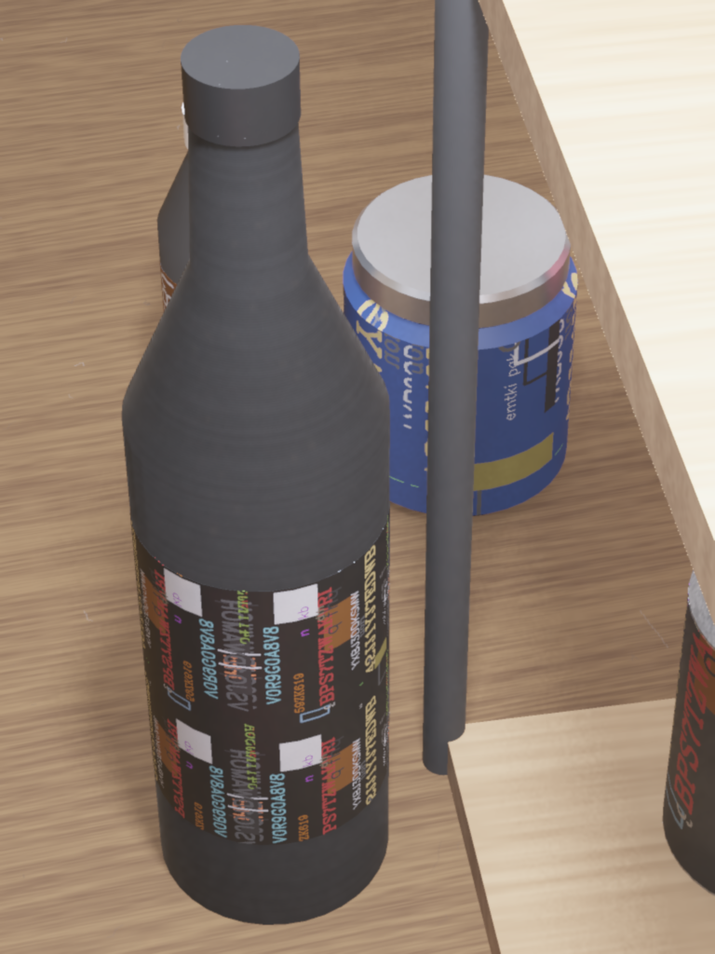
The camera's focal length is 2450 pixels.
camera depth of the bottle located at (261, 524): 67.1 centimetres.
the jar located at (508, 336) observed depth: 87.3 centimetres.
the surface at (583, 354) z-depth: 100.5 centimetres.
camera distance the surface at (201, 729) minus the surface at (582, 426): -23.8 centimetres.
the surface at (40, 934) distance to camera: 78.6 centimetres.
